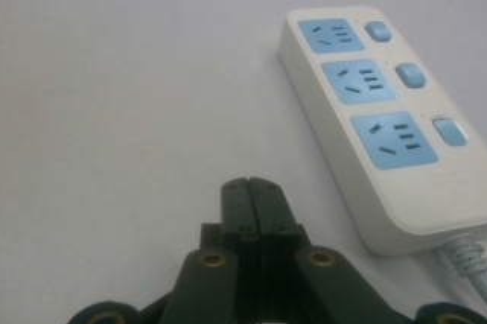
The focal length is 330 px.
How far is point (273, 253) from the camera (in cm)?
7.8
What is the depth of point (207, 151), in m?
0.189
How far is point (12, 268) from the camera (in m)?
0.149
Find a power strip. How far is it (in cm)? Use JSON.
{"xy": [391, 114], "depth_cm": 17.1}
